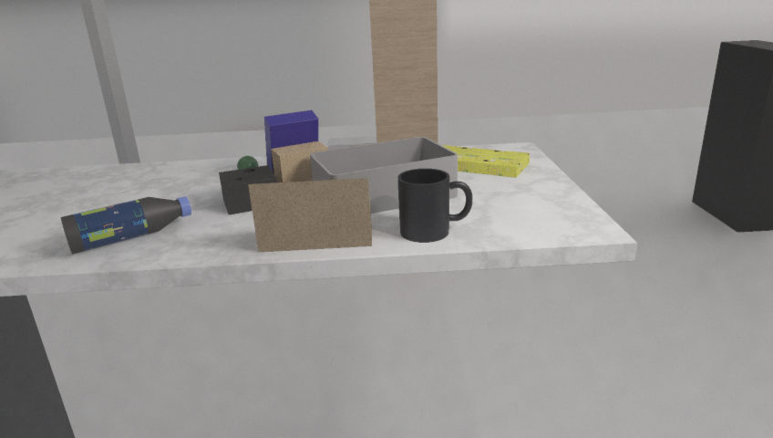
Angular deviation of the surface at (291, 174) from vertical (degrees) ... 0
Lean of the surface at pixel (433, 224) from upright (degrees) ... 1
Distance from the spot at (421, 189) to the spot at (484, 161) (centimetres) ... 31.6
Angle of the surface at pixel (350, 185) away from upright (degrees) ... 0
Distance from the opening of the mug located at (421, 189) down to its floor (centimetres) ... 7.6
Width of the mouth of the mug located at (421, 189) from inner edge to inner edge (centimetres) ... 6.3
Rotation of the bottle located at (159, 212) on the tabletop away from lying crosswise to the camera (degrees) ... 36
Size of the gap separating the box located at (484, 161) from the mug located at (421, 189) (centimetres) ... 23.6
